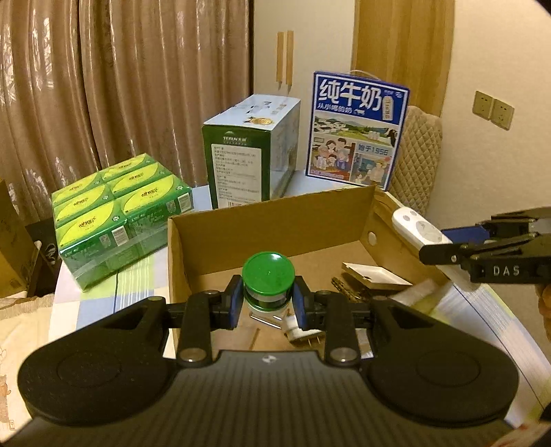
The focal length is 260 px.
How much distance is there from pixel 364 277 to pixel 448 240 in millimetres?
181

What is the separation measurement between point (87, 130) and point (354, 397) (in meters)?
1.459

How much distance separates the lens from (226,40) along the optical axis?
110.4cm

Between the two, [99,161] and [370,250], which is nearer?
[370,250]

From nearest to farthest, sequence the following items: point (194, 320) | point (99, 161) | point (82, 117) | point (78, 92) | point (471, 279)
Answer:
point (194, 320), point (471, 279), point (78, 92), point (82, 117), point (99, 161)

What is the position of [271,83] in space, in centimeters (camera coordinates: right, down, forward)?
(0.8, -60.8, 103.9)

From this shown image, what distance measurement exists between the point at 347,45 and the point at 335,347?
72.8cm

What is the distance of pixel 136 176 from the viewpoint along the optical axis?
0.479m

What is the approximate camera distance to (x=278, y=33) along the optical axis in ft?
2.690

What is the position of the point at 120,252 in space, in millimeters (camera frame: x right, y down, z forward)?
(-253, 56, 383)

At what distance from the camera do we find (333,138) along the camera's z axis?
1.946ft

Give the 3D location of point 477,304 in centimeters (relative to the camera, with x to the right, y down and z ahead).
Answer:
(39.2, 16.0, 34.4)

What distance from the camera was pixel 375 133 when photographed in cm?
54.9

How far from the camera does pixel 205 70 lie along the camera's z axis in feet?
3.623

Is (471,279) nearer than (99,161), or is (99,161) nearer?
(471,279)

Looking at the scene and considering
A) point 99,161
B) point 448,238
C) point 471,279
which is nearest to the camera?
point 471,279

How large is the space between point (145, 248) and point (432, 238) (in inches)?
17.08

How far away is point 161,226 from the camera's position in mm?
427

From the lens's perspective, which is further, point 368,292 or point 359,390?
point 368,292

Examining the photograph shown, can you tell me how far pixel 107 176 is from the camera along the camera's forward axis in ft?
1.560

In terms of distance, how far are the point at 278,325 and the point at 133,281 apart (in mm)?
255

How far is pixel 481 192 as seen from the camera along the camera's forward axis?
2.347 feet

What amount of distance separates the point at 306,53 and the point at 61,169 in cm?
137.5
